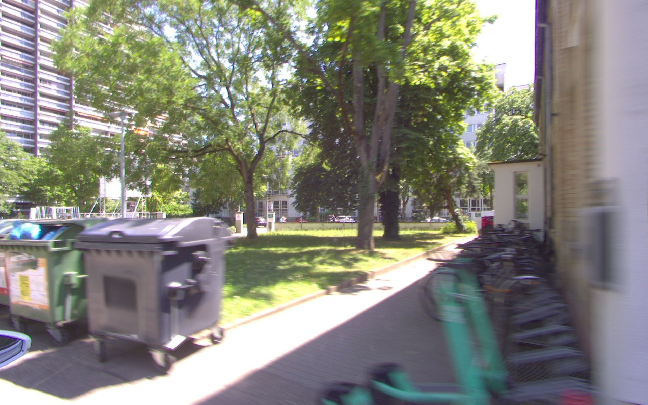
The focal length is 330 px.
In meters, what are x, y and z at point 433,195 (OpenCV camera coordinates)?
(7.95, -0.90, 24.13)

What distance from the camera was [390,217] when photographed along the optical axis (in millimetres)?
17993

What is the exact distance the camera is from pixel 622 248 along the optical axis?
1869mm

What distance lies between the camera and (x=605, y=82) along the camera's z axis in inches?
89.1

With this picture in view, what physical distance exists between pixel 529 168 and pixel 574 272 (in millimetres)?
11216

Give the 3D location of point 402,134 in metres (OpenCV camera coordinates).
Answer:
(3.43, -3.13, 14.60)

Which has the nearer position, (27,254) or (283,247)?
(27,254)

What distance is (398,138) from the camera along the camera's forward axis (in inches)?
586

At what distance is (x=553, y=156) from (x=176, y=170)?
1987 centimetres

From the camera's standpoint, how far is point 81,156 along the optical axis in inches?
505

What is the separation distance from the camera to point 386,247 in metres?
12.5

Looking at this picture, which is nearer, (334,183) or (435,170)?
(334,183)

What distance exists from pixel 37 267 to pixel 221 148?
15.0m

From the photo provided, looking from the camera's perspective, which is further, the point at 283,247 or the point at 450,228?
the point at 450,228

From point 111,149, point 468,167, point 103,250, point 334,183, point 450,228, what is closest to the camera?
point 103,250

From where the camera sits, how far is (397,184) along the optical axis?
1791 cm

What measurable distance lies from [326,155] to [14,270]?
59.8ft

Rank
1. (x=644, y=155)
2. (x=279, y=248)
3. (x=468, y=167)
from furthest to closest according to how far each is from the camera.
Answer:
(x=468, y=167)
(x=279, y=248)
(x=644, y=155)

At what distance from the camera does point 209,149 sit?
21158 millimetres

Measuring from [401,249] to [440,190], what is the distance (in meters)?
13.5

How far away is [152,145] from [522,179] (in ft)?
65.8

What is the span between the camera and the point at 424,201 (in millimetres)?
24027

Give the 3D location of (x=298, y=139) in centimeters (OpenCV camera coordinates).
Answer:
(-174, -448, 2248)
